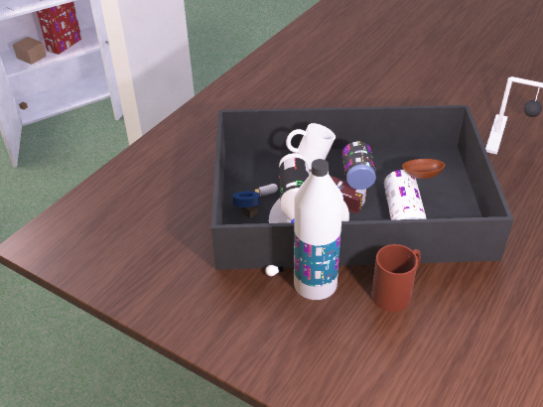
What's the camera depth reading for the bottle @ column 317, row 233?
About 4.1 ft.

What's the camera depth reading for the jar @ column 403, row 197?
About 4.8 ft.

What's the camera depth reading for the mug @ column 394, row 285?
About 4.2 ft.

